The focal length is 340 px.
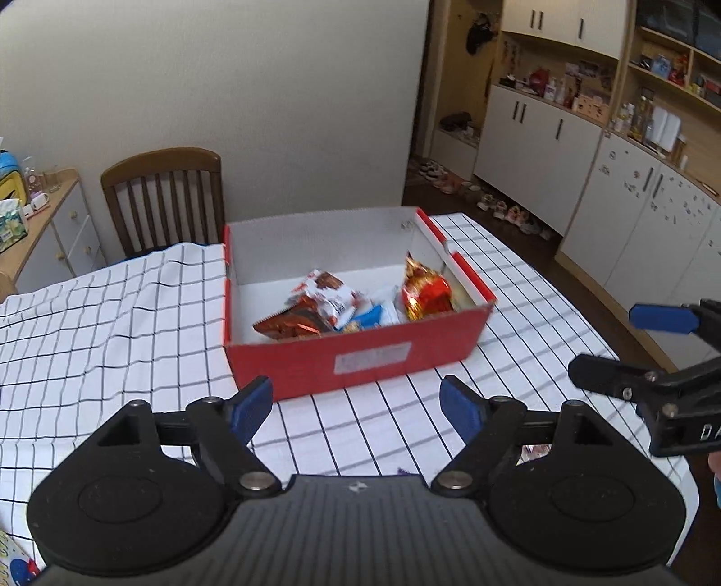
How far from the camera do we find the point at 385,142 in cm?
122.1

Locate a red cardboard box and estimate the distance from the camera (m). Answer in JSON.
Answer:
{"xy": [361, 363], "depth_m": 0.333}

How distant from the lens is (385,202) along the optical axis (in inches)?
55.95

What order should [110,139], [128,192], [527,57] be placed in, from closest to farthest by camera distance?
[110,139] < [128,192] < [527,57]

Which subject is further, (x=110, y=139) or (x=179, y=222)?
(x=179, y=222)

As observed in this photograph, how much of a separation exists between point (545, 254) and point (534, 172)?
0.564 meters

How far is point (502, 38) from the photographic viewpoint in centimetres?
171.7

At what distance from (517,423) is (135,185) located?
1211 millimetres

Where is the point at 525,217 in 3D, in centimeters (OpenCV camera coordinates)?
(123.2, -61.5, 219.4)

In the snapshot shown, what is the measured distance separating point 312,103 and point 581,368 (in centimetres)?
115.5

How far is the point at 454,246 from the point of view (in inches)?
23.63

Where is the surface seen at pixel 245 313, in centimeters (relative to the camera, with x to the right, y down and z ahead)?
(-14.9, 1.6, 43.6)

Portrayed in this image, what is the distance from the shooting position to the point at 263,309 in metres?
0.445

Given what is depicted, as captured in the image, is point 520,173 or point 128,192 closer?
point 128,192

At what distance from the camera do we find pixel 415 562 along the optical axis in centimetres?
3.9

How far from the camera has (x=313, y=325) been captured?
1.209ft

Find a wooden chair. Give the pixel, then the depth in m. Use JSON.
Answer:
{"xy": [167, 199], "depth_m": 0.986}

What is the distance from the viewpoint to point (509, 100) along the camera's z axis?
189.9 cm

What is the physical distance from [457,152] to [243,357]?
2.818 metres
